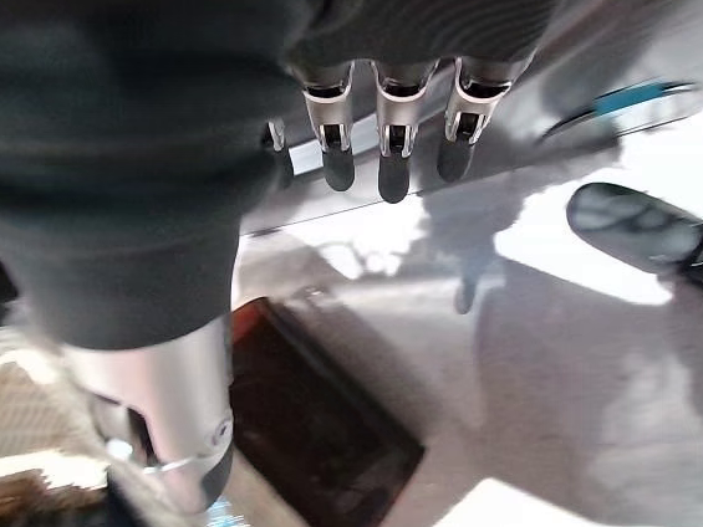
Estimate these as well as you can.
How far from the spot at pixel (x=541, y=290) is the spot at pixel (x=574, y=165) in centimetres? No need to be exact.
Looks like 14 centimeters.
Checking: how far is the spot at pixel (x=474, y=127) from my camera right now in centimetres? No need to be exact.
The spot at pixel (x=474, y=127) sits about 15 centimeters away.
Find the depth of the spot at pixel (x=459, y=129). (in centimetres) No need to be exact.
I'd estimate 15 centimeters.
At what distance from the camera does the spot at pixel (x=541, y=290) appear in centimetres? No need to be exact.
I'd estimate 46 centimeters.
